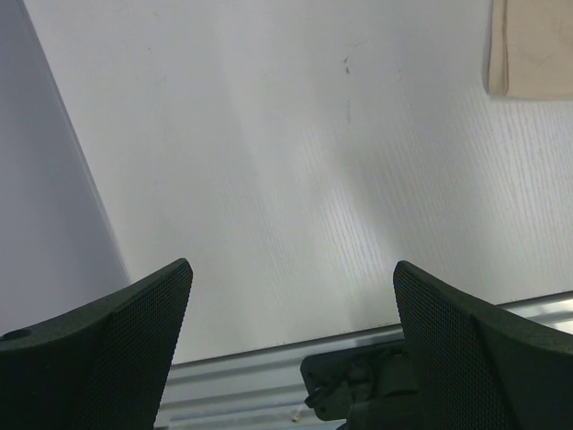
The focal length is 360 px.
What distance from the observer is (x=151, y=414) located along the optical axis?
0.11 m

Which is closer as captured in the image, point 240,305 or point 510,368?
point 510,368

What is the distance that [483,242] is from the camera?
0.30m

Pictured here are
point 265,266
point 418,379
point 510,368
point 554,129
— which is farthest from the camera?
point 265,266

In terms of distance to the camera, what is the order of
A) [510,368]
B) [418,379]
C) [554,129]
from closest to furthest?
[510,368]
[418,379]
[554,129]

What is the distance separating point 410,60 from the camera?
290 mm

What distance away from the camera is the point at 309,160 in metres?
0.33

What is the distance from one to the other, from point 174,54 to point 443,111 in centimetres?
24.9

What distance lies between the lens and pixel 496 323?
0.261ft

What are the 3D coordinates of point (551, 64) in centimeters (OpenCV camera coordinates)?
(20.1, -11.4, 26.5)

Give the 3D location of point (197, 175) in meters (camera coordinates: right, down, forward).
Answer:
(-0.088, -0.040, 0.358)

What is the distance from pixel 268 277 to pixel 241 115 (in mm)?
160

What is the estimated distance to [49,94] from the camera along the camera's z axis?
1.253ft

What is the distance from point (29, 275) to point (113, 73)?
0.700 ft

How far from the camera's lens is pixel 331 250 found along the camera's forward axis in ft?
1.12

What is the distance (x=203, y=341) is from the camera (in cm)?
39.7

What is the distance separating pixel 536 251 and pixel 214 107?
31.3 centimetres

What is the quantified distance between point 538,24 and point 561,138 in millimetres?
88

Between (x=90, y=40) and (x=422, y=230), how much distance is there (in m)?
0.37

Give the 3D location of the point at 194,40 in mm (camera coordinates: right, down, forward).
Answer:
(-85, -161, 332)

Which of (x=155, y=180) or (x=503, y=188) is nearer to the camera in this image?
(x=503, y=188)

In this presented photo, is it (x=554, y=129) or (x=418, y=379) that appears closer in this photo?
(x=418, y=379)

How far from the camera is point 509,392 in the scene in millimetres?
68
